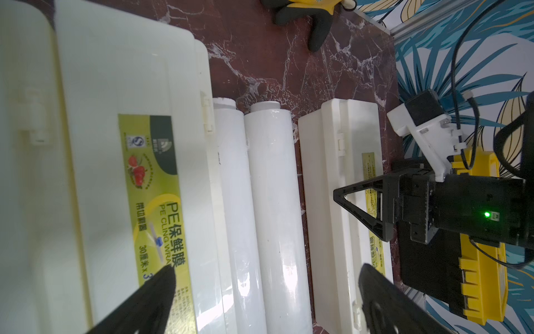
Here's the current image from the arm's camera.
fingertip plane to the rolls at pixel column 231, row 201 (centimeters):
9.6
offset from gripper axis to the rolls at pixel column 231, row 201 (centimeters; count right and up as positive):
-3.6, -3.1
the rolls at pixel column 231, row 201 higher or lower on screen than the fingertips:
higher
